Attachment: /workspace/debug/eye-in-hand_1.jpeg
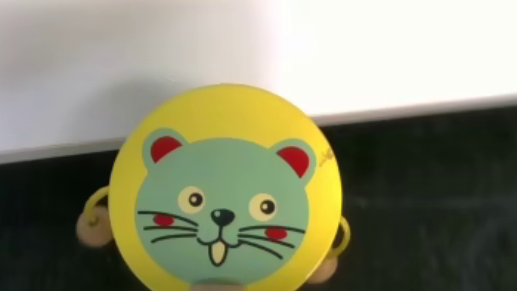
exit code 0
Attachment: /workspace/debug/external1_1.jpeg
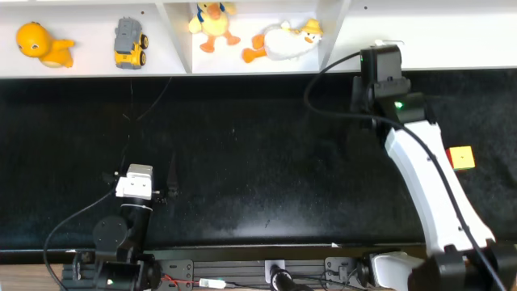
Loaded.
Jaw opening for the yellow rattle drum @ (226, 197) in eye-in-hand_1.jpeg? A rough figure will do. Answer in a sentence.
I'd estimate 5 cm.

